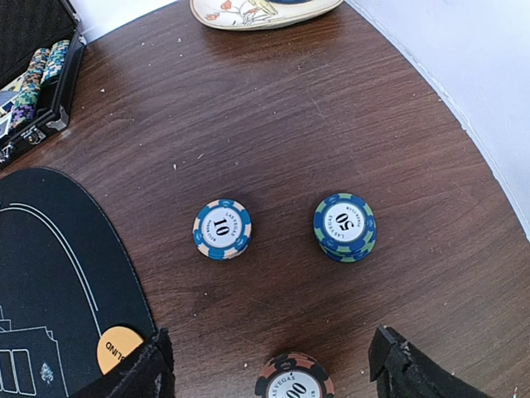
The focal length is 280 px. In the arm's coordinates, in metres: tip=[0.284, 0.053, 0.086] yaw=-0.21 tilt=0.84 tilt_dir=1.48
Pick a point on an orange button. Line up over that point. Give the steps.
Orange button: pixel (118, 347)
Spot straight below the gripper: (290, 334)
Offset right in the image ≈ -0.123 m
Offset up in the image ≈ -0.018 m
Image right, in the arm's axes = (cos(yaw), sin(yaw)) = (cos(-0.21), sin(-0.21)) = (0.978, -0.208)
Image up, in the arm's axes = (-sin(yaw), cos(yaw)) = (0.208, 0.978)
Move = offset right × image right + offset up × image up = -0.123 × (0.978, -0.208) + (-0.018) × (0.208, 0.978) = (-0.124, 0.008) m
New position = tip + move = (0.284, 0.053) + (-0.124, 0.008) = (0.160, 0.061) m
Length of the move = √((-0.124)² + 0.008²) = 0.124 m
Lined up to begin with (within 0.02 m)? 0.124 ≥ 0.02, so no
